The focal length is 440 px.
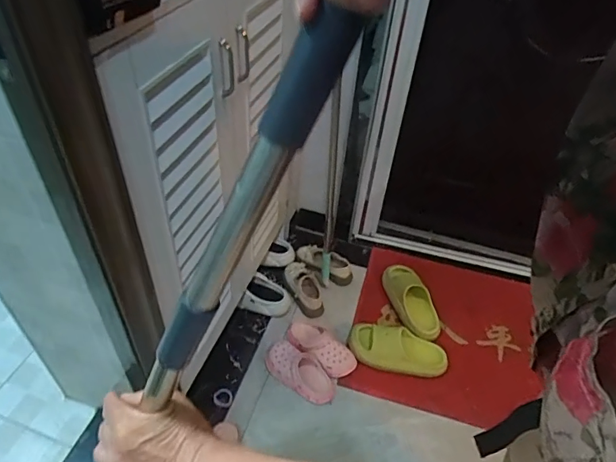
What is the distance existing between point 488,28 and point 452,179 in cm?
45.4

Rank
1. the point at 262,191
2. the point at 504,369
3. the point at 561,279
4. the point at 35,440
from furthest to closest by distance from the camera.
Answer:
1. the point at 504,369
2. the point at 35,440
3. the point at 561,279
4. the point at 262,191

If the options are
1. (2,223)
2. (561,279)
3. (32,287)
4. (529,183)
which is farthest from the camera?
(529,183)

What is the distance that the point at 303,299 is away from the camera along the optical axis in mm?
1339

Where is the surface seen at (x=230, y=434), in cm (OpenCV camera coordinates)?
(-19.3, 50.8, 109.7)

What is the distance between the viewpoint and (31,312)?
2.764ft

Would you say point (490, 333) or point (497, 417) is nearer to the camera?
point (497, 417)

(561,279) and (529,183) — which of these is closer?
(561,279)

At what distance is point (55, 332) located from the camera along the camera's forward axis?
89.0 cm

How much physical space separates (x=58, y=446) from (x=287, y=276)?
754 millimetres

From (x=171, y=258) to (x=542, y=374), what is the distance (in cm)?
57.3

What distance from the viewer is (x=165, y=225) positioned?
721 millimetres

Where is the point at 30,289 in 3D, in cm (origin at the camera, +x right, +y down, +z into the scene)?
(-49.8, 10.5, 77.2)

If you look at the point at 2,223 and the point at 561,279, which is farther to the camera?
the point at 2,223

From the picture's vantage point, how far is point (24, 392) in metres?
1.143

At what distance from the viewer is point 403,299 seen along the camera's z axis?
1354 millimetres

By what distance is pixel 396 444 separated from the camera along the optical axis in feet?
3.587

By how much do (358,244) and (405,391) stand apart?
55.3 cm

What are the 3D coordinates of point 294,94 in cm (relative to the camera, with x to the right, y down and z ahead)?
(-0.7, -7.4, 24.0)

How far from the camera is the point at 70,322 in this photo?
2.754 ft

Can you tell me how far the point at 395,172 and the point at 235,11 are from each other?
0.771 m

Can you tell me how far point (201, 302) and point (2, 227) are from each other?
52.2cm

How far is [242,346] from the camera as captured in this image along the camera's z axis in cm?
128.9
